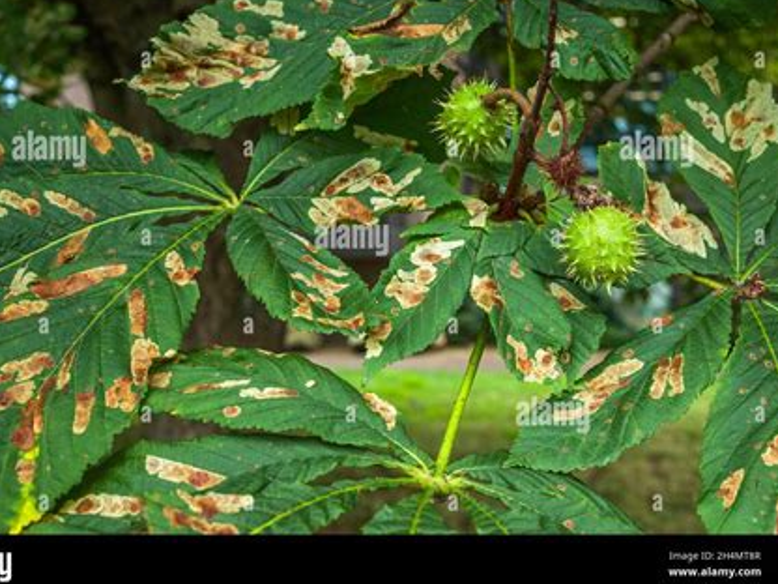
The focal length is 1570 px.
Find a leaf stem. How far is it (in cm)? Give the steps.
Pixel: (461, 403)
Edges: (436, 476), (487, 321)
Apparent size = √((487 − 436)² + (476 − 321)²) = 163 px
True size ≈ 10.0 cm
Depth = focal length × true size ÷ apparent size = 1570 × 10.0 ÷ 163 = 96.3 cm
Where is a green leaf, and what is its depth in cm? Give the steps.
Pixel: (214, 489)
Edges: (30, 530), (389, 481)
Apparent size = √((389 − 30)² + (530 − 481)²) = 362 px
True size ≈ 20.9 cm
Depth = focal length × true size ÷ apparent size = 1570 × 20.9 ÷ 362 = 90.6 cm
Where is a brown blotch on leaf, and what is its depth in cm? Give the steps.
Pixel: (77, 281)
Edges: (34, 292), (126, 268)
Apparent size = √((126 − 34)² + (292 − 268)²) = 95 px
True size ≈ 5.9 cm
Depth = focal length × true size ÷ apparent size = 1570 × 5.9 ÷ 95 = 97.5 cm
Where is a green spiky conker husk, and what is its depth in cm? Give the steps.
Pixel: (603, 246)
Edges: (582, 283), (621, 212)
Apparent size = √((621 − 582)² + (283 − 212)²) = 81 px
True size ≈ 5.1 cm
Depth = focal length × true size ÷ apparent size = 1570 × 5.1 ÷ 81 = 98.9 cm
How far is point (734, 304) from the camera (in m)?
1.044
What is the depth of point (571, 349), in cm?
98.0
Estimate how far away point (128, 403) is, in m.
0.935
